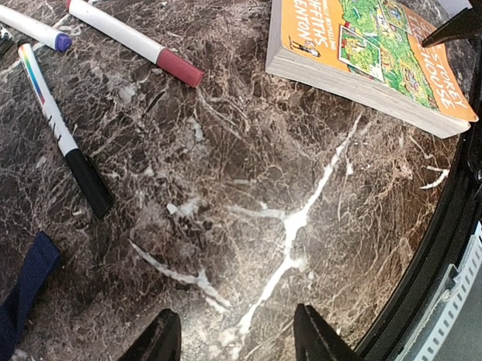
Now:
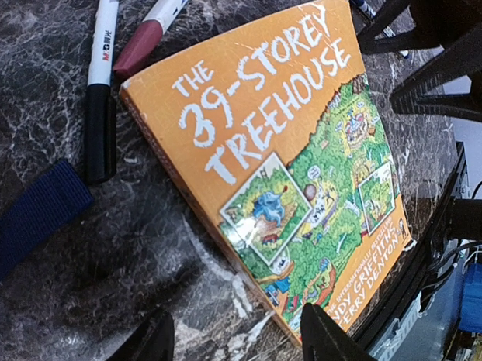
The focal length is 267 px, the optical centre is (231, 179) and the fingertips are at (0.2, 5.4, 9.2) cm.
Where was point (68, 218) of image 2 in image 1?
[48, 269]
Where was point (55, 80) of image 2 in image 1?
[14, 179]
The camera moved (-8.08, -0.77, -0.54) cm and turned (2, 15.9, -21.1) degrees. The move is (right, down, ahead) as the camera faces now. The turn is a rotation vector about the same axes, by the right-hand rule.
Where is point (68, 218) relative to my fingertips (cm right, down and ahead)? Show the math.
Match in image 1: (48, 269)
Lens distortion: too large to triangulate
Estimated depth ≈ 9.3 cm
Right of the camera ≈ -6.5 cm
Down from the camera ≈ 1.6 cm
From the fingertips = (right, down, depth) - fingertips = (-6.5, 1.6, 9.3) - (0.2, 5.4, 9.2) = (-6.7, -3.8, 0.1) cm
Would closing now pinch that exact spot? no
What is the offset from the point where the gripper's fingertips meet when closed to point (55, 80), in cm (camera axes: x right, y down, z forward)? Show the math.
Match in image 1: (14, 179)
Lens distortion: too large to triangulate
Estimated depth ≈ 9.4 cm
Right of the camera ≈ -7.7 cm
Down from the camera ≈ -4.3 cm
From the fingertips = (right, down, depth) - fingertips = (-7.7, -4.3, 9.4) - (0.2, 5.4, 9.2) = (-7.9, -9.7, 0.2) cm
Would closing now pinch that exact spot? no
